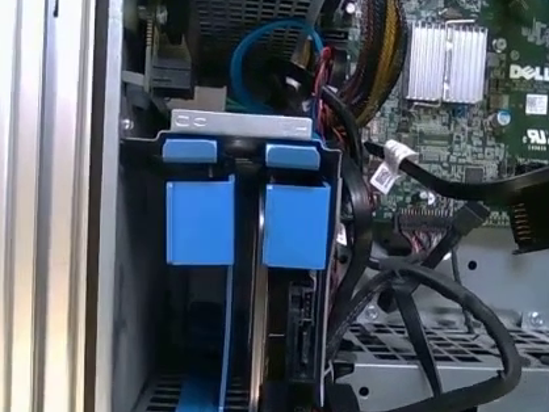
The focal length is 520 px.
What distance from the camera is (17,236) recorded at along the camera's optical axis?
1.006 ft

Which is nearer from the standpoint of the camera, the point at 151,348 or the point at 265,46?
the point at 265,46

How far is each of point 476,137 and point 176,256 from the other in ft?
0.711

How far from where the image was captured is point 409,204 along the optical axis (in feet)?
1.002

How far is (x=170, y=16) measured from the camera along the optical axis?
0.188 meters

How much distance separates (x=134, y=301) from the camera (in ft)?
0.637

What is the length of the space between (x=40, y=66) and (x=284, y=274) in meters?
0.227

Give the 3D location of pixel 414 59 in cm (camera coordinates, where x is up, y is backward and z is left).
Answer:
(8.2, -29.9, -7.8)

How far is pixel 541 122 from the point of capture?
312 mm

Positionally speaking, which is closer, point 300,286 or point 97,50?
point 97,50

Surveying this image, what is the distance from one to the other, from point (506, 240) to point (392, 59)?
15.5 centimetres

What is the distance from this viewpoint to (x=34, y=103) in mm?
309

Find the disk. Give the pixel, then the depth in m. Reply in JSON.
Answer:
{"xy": [289, 331], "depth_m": 0.169}

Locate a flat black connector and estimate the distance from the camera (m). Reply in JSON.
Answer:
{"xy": [544, 214], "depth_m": 0.110}

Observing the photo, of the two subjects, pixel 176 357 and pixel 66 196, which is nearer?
pixel 176 357

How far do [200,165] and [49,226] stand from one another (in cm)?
18.6

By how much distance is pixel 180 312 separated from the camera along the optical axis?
1.000 ft

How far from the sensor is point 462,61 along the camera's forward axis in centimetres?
29.9

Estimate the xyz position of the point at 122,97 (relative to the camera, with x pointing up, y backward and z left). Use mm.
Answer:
(31, -151, 44)
